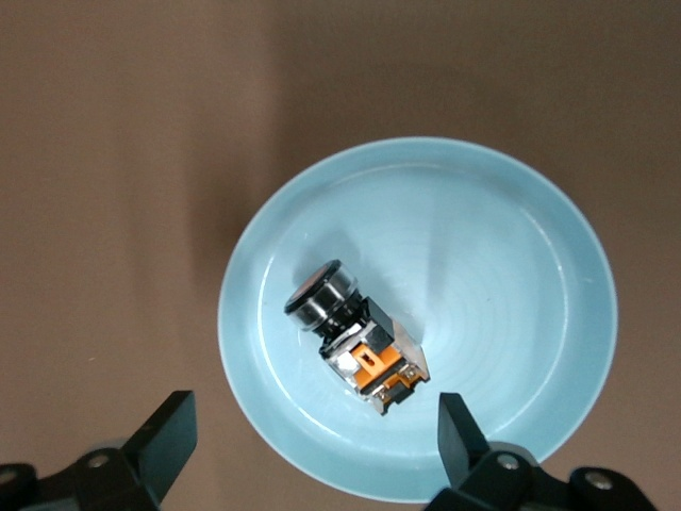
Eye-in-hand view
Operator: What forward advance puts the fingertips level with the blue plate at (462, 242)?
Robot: 39 millimetres
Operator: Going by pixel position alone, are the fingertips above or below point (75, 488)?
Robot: above
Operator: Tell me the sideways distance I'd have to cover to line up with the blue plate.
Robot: right: 67 millimetres
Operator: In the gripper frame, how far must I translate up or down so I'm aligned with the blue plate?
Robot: up: 68 millimetres
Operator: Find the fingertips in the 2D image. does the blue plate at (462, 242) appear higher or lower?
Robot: higher
